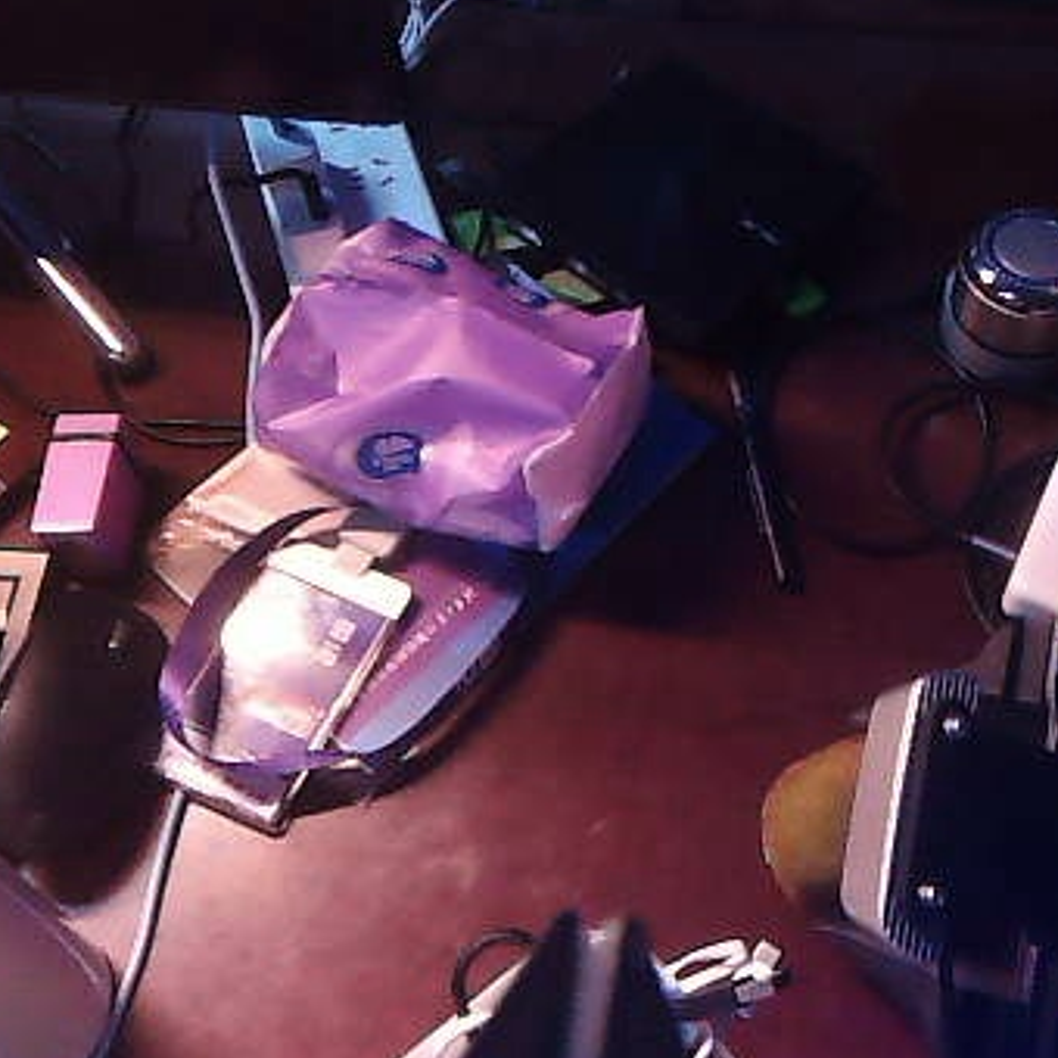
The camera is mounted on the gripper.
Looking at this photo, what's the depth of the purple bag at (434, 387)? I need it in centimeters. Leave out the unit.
54.8
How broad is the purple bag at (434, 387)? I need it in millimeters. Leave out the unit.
145
